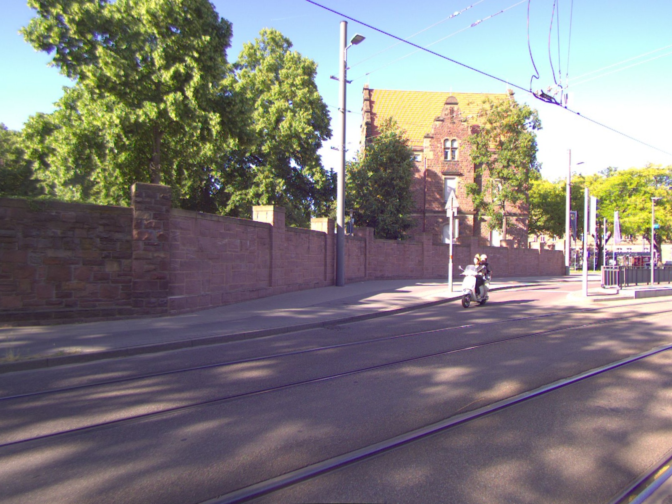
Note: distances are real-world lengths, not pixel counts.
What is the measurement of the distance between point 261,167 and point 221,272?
2276 centimetres

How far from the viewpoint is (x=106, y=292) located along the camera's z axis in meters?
8.61

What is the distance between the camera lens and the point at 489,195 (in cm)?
4411

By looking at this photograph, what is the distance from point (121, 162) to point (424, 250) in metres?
16.4

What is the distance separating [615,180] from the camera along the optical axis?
168 ft

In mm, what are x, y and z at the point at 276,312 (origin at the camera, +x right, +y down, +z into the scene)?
(-1382, 1346, 9623)

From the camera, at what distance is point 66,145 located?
572 inches

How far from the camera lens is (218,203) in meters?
43.1

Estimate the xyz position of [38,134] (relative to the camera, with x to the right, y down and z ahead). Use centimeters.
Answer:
(-1189, -452, 1678)

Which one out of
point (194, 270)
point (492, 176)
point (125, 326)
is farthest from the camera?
point (492, 176)

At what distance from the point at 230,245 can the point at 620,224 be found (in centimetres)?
5007

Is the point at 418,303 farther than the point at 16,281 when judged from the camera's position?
Yes

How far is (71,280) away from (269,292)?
564 cm

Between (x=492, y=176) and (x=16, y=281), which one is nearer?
(x=16, y=281)

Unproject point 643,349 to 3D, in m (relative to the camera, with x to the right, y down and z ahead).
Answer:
(5.17, 1.58, 6.84)

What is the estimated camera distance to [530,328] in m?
8.70

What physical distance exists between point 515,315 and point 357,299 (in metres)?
4.35

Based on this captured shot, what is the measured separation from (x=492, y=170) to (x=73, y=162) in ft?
112

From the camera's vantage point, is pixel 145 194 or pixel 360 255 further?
pixel 360 255

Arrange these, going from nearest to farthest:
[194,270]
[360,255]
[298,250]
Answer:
[194,270]
[298,250]
[360,255]

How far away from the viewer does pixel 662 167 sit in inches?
1886

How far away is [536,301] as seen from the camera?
13516 mm

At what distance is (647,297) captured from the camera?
15.6 m
